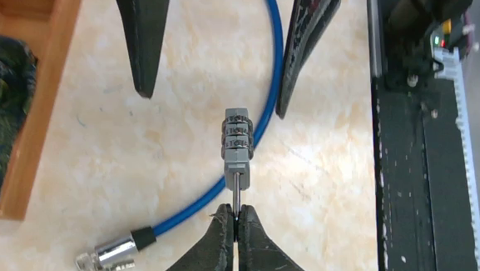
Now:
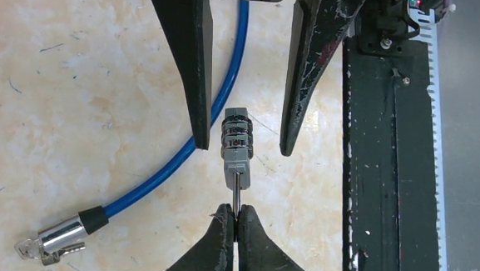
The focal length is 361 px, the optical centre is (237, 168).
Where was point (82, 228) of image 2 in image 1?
[133, 245]
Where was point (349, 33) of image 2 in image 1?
[377, 72]
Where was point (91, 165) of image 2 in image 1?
[142, 190]
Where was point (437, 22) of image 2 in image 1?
[462, 60]
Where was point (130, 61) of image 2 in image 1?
[178, 99]
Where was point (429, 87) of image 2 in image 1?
[458, 120]
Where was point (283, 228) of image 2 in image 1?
[318, 252]
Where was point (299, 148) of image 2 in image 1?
[332, 176]
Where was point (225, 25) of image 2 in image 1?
[262, 68]
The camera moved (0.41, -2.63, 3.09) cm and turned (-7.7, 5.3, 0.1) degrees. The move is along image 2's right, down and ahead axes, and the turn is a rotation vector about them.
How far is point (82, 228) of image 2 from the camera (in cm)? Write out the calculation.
Same point in image 1: (133, 245)
Lens distortion: small
With the camera's turn undone = (133, 245) rotated by (7.7, -5.3, -0.1) degrees = (98, 197)
Parallax in y = 197 - 228 = -31 px
Pixels from centre = 197 - 168 = 29 px
Depth = (focal length × move down - pixels from centre × move ahead) / parallax = (361 × (-2.63) - 29 × 3.09) / (-31) = (-949.43 - 89.61) / (-31) = -1039.04 / (-31) = 33.5 cm
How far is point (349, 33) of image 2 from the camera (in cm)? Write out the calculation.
Same point in image 1: (377, 72)
Lens distortion: small
With the camera's turn undone = (377, 72) rotated by (7.7, -5.3, -0.1) degrees = (345, 22)
Parallax in y = 22 - 33 = -11 px
Pixels from centre = 22 - 168 = -146 px
Depth = (focal length × move down - pixels from centre × move ahead) / parallax = (361 × (-2.63) - (-146) × 3.09) / (-11) = (-949.43 - (-451.14)) / (-11) = -498.29 / (-11) = 45.3 cm
